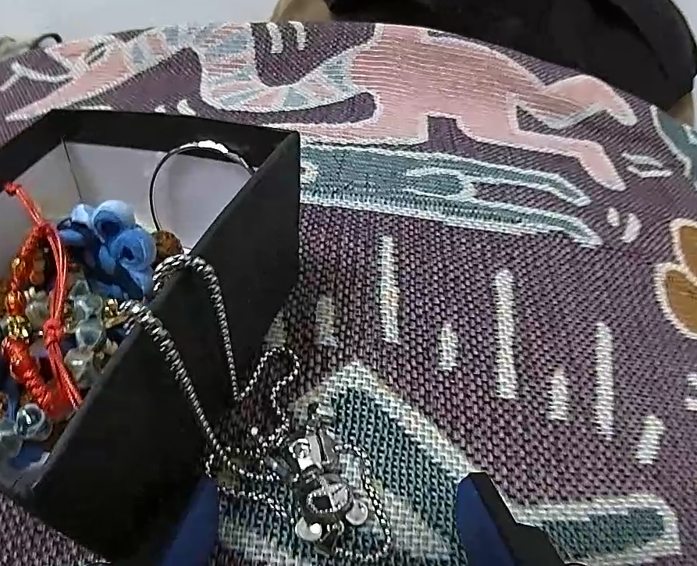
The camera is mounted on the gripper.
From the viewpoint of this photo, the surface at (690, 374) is 16.3 centimetres away.
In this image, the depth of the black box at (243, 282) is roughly 12.3 centimetres.
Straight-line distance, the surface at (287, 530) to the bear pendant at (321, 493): 1.4 centimetres.
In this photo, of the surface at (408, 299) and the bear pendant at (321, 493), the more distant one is the surface at (408, 299).
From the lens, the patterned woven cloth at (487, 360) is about 15.8 centimetres away.
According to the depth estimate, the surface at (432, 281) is 18.3 centimetres from the camera.
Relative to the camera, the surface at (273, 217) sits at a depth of 13.1 centimetres.
